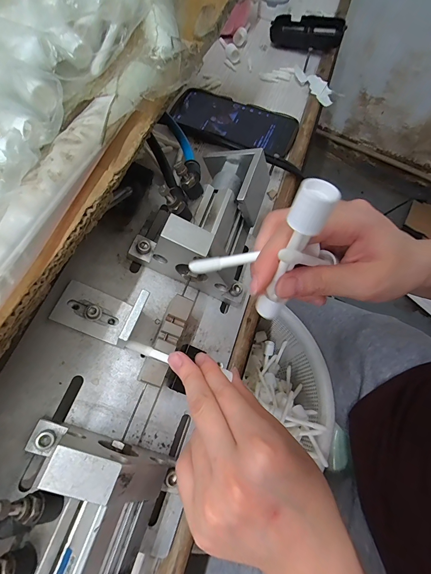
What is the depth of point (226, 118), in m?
0.396
